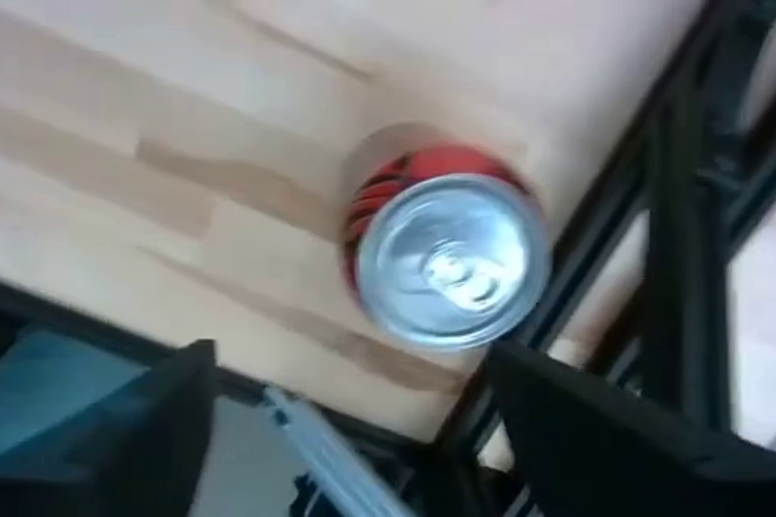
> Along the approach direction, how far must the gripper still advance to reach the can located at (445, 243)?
5.3 cm
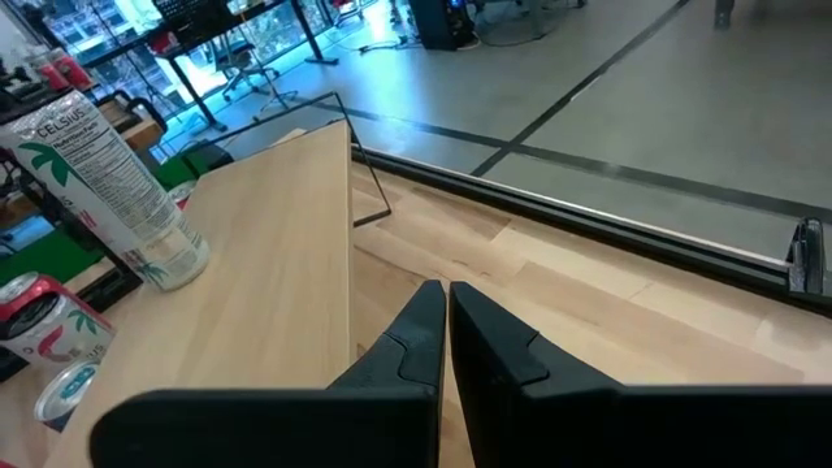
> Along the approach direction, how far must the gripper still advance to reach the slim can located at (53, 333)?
18.4 cm
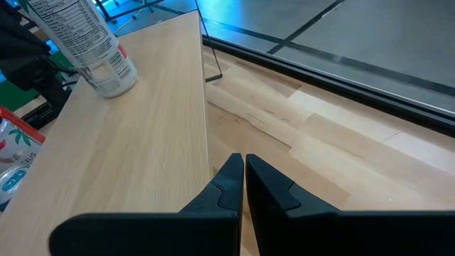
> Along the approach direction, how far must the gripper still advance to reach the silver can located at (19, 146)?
19.1 cm
